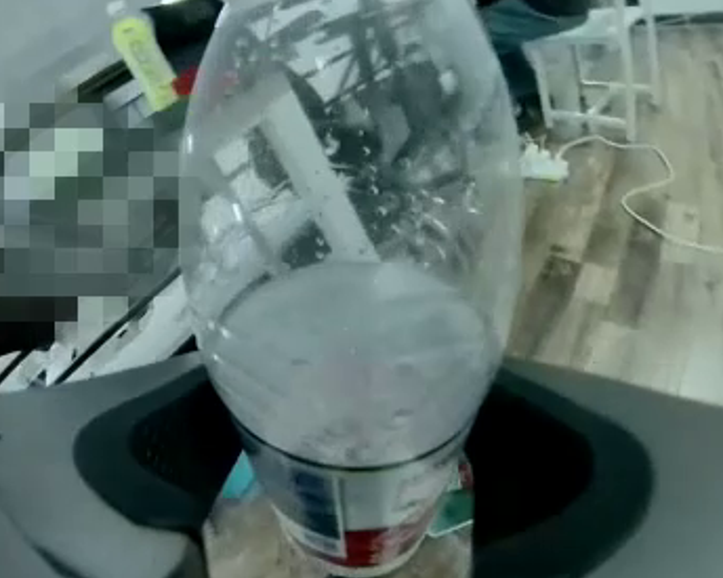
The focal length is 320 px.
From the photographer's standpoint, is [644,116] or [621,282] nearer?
[621,282]

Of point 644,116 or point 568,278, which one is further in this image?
point 644,116

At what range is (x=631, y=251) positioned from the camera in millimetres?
673

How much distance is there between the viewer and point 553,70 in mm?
1052

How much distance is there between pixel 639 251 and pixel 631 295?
139 mm

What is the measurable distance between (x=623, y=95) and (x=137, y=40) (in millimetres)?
1680

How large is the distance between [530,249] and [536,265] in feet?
0.216

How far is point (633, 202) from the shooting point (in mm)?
735

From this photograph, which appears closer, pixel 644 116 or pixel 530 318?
pixel 530 318

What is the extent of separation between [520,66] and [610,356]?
1256 millimetres

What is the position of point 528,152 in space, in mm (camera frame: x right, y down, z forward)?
(594, -448, 963)

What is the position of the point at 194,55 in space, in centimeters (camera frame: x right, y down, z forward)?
(-52.9, -68.7, 72.9)

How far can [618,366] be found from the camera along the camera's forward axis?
56.1 cm

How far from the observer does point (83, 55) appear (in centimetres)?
294.0

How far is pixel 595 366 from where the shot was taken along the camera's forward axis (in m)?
0.586

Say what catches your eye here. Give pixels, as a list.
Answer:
- bottle (347, 223)

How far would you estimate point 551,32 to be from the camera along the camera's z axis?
0.757m

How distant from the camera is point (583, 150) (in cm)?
95.0
